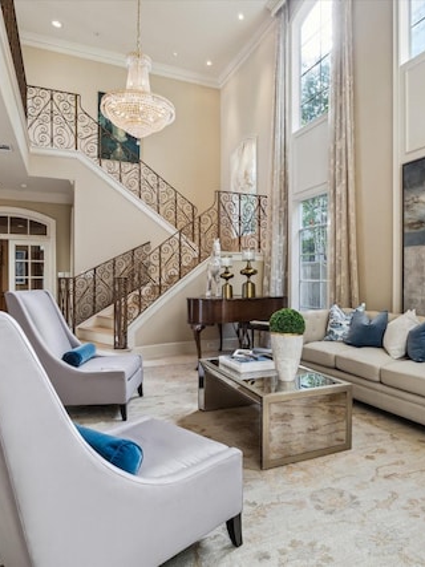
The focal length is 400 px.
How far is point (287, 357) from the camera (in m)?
2.684
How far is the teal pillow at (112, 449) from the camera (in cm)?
132.2
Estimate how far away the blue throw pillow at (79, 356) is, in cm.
343.8
